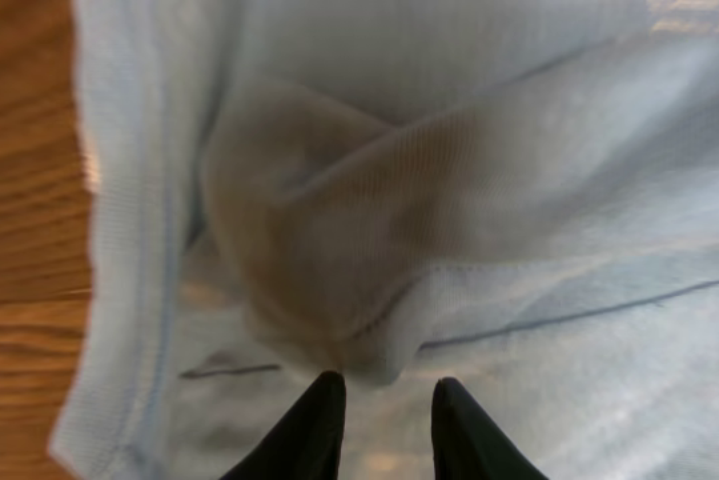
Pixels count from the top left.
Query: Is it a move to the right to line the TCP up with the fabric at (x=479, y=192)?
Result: Yes
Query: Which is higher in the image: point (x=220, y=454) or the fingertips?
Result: The fingertips
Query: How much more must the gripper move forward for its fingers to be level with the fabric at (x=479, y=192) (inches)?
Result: 1
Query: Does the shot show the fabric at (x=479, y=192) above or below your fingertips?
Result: Above
